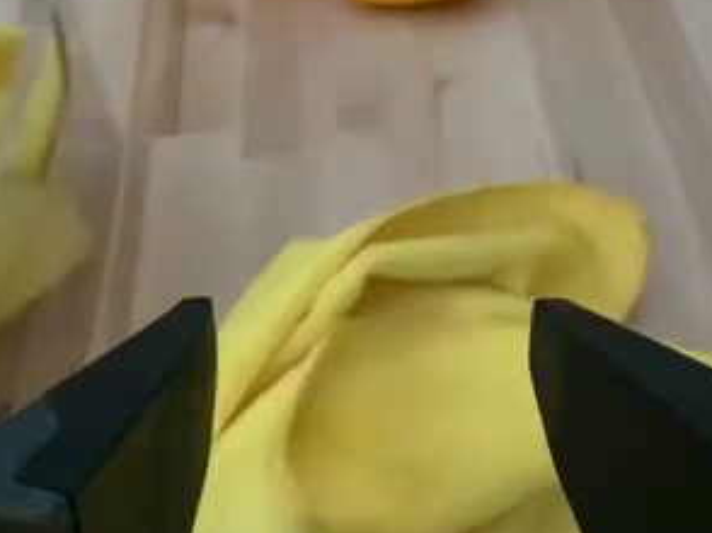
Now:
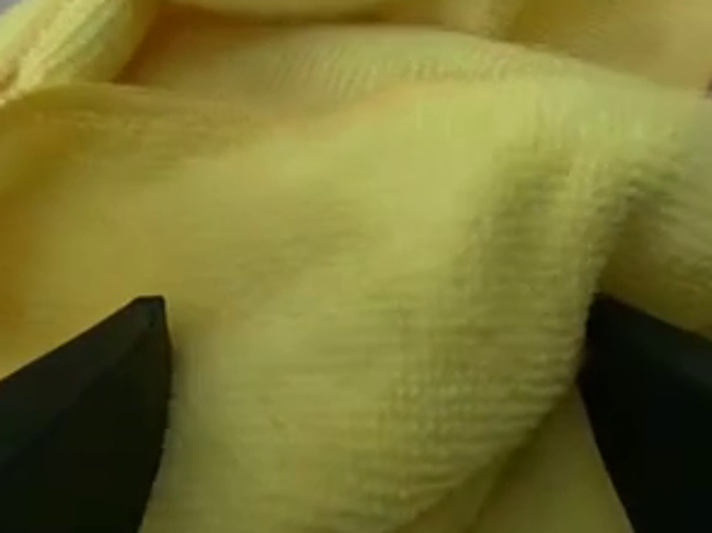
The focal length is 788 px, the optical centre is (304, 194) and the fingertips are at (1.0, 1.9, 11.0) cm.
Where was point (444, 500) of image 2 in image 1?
[525, 501]
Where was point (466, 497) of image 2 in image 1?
[536, 501]
